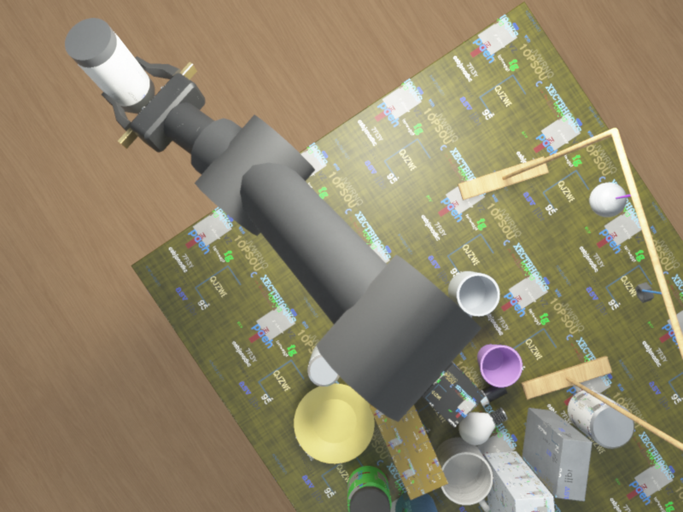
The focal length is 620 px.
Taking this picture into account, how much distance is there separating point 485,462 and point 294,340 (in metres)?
0.39

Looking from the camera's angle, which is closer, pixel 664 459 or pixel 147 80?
pixel 147 80

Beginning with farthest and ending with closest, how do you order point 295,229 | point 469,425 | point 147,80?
point 469,425 → point 147,80 → point 295,229

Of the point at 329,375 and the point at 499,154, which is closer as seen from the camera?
the point at 329,375

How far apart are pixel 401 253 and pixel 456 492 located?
431mm

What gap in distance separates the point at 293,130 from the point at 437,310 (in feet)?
5.38

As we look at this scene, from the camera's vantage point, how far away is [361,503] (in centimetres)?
103.3

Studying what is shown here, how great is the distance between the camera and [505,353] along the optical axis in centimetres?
110.8

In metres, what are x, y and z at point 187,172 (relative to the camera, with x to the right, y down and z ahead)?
(-0.507, -0.274, 2.053)

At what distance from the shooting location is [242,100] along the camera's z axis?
2.05 metres

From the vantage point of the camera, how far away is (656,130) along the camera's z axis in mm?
2042

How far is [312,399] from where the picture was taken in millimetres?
1122

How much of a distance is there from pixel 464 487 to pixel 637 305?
0.45 metres

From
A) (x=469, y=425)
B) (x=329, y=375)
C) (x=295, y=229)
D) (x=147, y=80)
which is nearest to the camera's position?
(x=295, y=229)

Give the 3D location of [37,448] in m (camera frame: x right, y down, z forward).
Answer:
(-1.010, 0.639, 2.071)

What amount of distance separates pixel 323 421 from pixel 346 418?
4.2cm

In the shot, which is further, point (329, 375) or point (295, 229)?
point (329, 375)

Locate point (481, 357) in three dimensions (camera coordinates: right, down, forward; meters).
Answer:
(0.240, 0.174, 1.073)

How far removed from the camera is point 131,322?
2.06m

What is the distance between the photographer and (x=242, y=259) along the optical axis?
1131mm

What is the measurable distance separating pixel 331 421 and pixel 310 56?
4.337 ft

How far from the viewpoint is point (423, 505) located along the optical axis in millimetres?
1064

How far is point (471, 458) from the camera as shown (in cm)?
113.1
